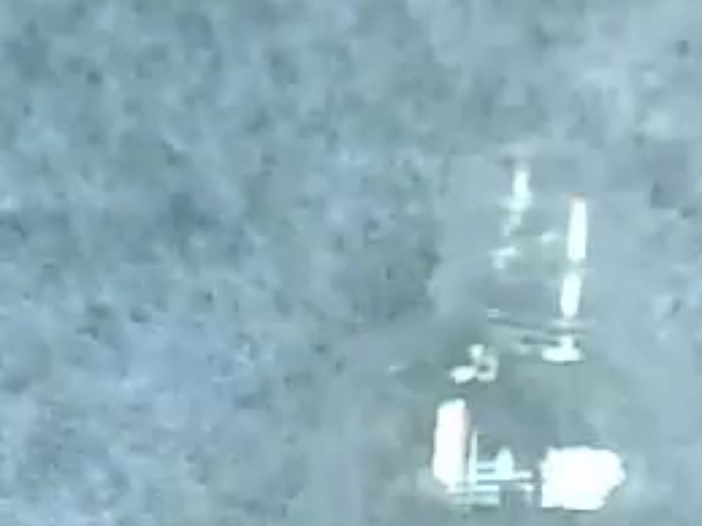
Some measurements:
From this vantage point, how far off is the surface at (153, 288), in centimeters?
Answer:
13.7
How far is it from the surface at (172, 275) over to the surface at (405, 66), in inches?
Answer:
1.3
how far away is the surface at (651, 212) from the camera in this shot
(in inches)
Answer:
5.4
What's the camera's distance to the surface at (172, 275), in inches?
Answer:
5.4
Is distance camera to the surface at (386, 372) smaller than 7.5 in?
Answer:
Yes
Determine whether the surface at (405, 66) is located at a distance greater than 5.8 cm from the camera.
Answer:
Yes
